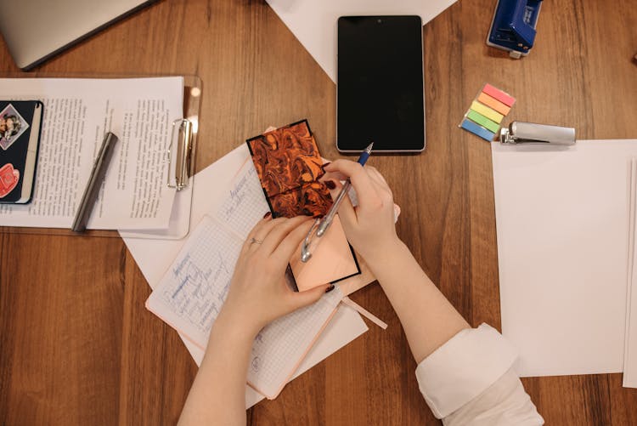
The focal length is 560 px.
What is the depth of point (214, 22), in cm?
73.3
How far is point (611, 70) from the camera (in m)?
0.713
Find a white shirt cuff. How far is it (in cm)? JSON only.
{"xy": [464, 368], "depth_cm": 61.5}
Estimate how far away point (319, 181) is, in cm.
69.1
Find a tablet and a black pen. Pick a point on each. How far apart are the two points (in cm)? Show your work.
Tablet: at (380, 84), depth ≈ 70.0 cm
Black pen: at (94, 183), depth ≈ 70.5 cm
Gap across the image ≈ 38.3 cm
Depth gap = 70.5 - 70.0 = 0.5 cm
Distance = sqrt(gap across the image^2 + depth gap^2) = sqrt(38.3^2 + 0.5^2) = 38.3 cm
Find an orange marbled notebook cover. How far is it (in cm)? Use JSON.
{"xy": [302, 196], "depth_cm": 69.2}
